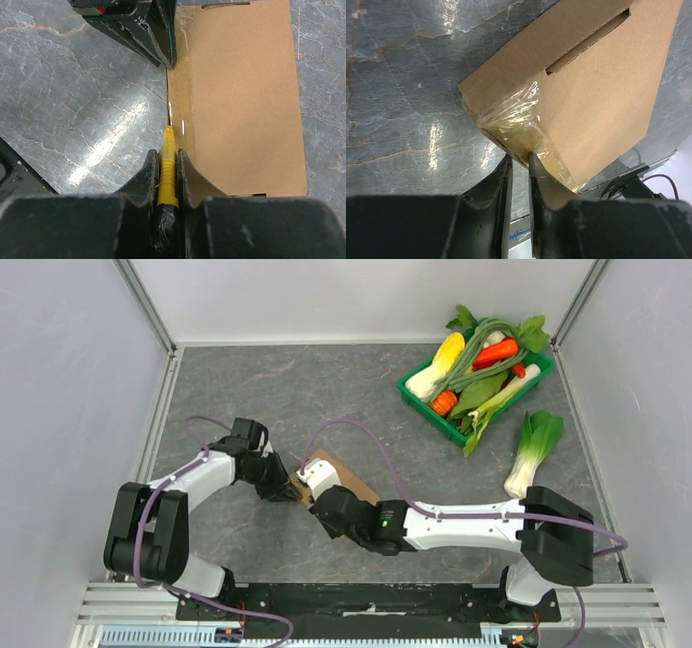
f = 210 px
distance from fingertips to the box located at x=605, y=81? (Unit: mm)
Around 76 millimetres.
